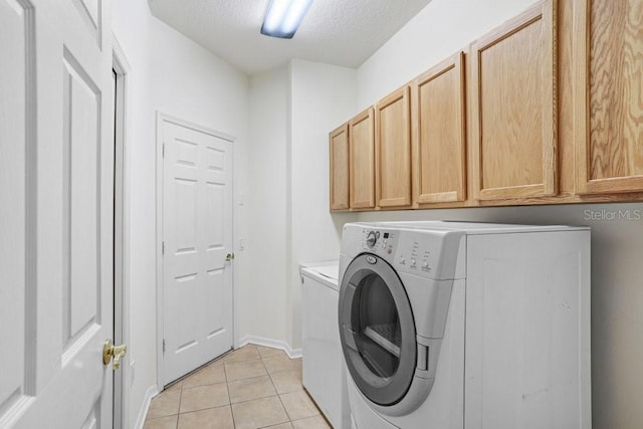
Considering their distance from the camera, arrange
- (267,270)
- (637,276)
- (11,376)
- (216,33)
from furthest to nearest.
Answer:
(267,270) → (216,33) → (637,276) → (11,376)

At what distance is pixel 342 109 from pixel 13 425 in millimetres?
3210

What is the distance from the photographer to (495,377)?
106 centimetres

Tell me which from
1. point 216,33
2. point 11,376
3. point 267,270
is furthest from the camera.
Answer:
point 267,270

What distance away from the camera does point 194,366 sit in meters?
2.80

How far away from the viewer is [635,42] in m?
0.90

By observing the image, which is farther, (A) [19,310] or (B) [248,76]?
(B) [248,76]

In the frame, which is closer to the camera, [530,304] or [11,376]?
[11,376]

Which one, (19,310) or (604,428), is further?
(604,428)

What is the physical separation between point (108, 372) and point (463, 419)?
1068 millimetres

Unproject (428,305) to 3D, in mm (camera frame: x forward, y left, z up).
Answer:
(1035, -335, -286)

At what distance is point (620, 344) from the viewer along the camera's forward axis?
1.15 metres

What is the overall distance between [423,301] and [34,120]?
41.0 inches

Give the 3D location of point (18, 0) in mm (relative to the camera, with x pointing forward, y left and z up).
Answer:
(506, 463, 327)

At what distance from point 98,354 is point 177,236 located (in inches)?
75.5

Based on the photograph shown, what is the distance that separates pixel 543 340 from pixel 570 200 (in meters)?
0.48

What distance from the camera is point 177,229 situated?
2680 mm

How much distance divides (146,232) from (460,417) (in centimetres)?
212

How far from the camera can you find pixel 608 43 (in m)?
0.96

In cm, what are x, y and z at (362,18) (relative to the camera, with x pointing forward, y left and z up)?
(249, -31, 147)

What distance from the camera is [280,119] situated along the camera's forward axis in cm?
329

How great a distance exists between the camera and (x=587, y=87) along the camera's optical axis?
39.9 inches

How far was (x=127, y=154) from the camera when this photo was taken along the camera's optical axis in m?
1.84
